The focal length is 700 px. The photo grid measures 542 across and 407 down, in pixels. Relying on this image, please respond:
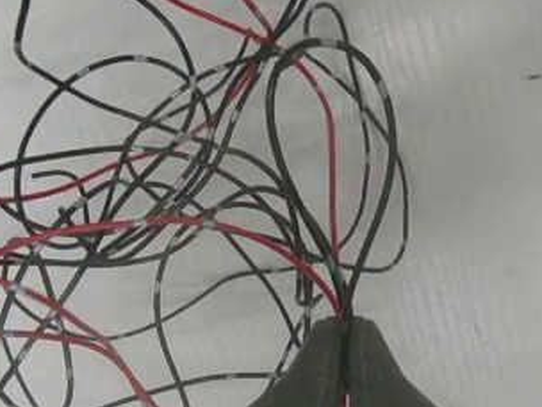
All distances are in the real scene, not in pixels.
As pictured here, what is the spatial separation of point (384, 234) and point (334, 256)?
0.02 meters

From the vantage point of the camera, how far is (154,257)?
25.1 centimetres

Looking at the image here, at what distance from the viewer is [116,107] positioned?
9.50 inches

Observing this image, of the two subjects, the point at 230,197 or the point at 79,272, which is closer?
the point at 230,197

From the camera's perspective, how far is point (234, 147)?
23.2 centimetres

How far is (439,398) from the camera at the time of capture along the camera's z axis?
0.752 feet

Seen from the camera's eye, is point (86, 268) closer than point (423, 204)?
No

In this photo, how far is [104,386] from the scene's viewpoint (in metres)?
0.27

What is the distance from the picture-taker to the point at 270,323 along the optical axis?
24.2cm

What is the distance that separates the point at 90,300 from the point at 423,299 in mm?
123

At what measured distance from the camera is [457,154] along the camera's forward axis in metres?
0.21

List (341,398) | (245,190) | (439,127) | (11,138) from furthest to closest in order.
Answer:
(11,138), (245,190), (439,127), (341,398)

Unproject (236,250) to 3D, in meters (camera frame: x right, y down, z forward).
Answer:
(-0.011, 0.016, 0.240)

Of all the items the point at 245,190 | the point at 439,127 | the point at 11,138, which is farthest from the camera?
the point at 11,138

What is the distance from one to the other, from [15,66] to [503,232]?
17.2 cm

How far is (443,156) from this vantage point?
21.1cm

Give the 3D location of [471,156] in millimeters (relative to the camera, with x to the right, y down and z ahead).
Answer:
(61, -14, 208)

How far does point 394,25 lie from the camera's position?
8.15 inches

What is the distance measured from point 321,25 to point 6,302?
0.528ft

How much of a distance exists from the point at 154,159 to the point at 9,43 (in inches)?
2.44

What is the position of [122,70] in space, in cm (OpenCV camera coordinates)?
(-4.8, -4.3, 23.8)

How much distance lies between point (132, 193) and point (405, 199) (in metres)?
0.10

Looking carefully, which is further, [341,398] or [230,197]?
[230,197]
